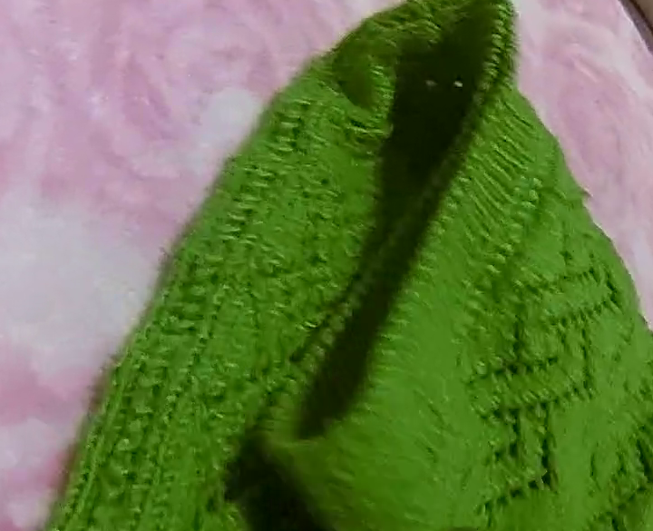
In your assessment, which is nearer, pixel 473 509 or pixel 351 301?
pixel 473 509

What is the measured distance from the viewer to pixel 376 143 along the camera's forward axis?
0.650ft

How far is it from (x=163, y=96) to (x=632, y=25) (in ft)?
1.36

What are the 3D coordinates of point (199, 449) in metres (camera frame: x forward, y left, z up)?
(0.137, 0.028, -0.038)

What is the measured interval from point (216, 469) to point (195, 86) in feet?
0.36

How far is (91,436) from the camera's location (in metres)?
0.13

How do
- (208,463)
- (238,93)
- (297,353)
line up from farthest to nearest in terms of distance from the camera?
(238,93) → (297,353) → (208,463)

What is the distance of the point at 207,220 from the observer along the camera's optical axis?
0.540 ft

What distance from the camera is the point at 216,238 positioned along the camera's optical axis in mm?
163

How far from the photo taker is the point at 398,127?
20.0 centimetres

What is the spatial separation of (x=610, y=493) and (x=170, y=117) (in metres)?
0.16

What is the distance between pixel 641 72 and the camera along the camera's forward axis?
44.2 cm

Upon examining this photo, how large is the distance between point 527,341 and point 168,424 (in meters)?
0.10

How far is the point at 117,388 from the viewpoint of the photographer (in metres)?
0.14

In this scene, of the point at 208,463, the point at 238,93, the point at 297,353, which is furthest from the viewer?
the point at 238,93

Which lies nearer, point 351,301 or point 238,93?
point 351,301

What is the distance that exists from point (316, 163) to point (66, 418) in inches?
3.72

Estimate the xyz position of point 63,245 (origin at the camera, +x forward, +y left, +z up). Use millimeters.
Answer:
(149, 61, 6)

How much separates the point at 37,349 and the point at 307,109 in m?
0.10

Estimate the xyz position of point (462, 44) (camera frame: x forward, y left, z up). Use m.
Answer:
(0.194, -0.039, 0.068)

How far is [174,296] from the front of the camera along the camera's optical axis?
15.1 cm

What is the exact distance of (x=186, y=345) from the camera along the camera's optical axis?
14.6 centimetres

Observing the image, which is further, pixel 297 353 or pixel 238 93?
pixel 238 93
